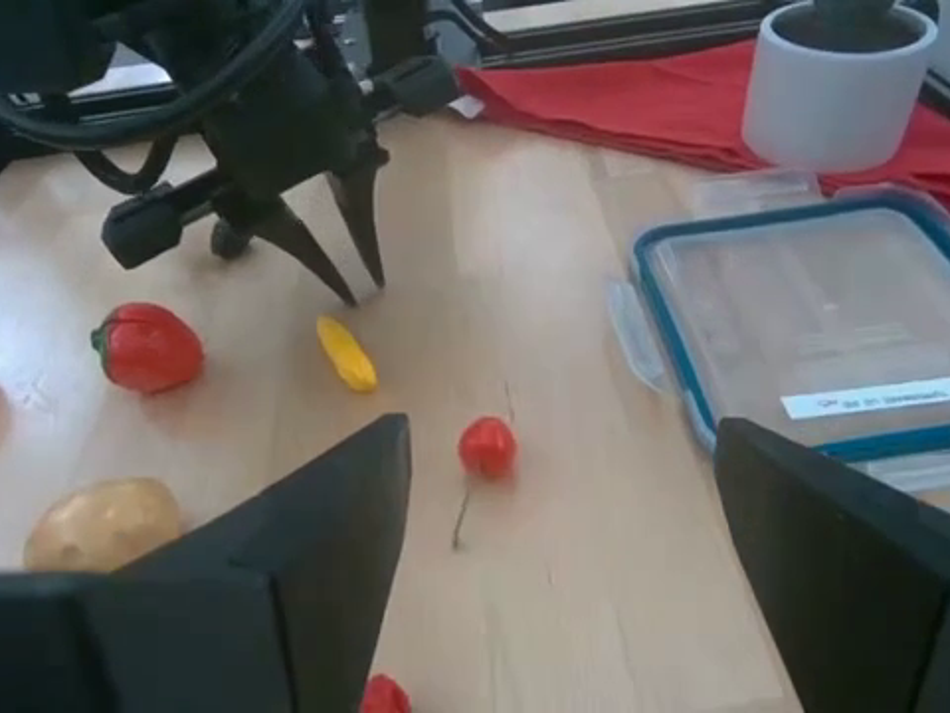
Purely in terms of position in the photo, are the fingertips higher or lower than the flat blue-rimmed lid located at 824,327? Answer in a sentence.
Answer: The fingertips are lower in the photo.
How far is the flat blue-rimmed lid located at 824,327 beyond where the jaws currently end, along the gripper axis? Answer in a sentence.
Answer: The fingertips would draw level with the flat blue-rimmed lid located at 824,327 after a forward move of 200mm.
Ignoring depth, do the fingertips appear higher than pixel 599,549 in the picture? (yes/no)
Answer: Yes.
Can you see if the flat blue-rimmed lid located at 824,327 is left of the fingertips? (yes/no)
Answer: no
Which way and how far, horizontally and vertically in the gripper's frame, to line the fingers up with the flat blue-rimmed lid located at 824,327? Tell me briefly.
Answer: Move the gripper 145mm to the right and 42mm down.
